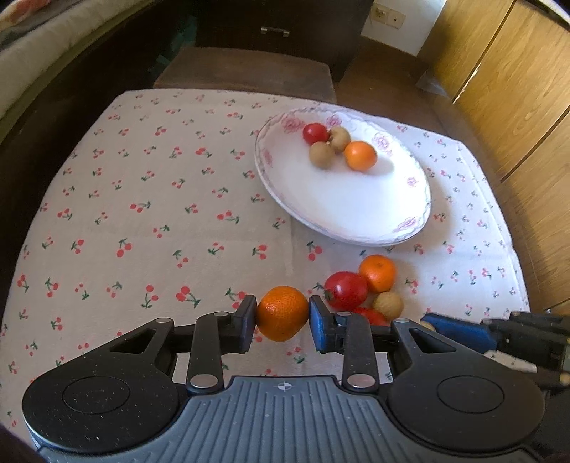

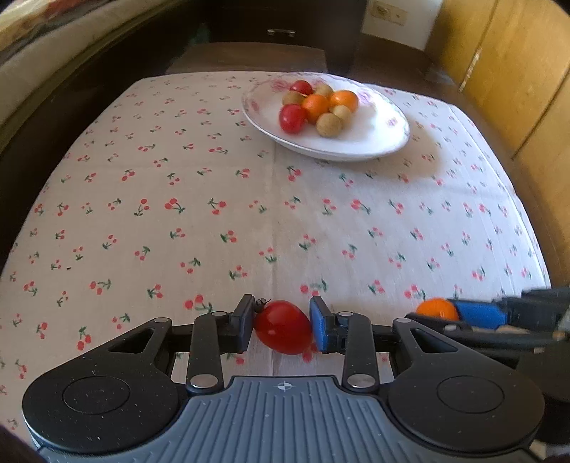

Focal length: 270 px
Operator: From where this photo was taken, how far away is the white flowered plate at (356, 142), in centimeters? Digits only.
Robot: 27.1
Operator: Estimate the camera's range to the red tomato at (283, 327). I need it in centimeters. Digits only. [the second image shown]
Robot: 13.4
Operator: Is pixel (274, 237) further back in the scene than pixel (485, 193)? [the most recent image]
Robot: No.
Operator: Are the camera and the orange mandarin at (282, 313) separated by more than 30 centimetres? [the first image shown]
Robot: No.
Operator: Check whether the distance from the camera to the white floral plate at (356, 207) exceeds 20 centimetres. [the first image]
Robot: Yes.
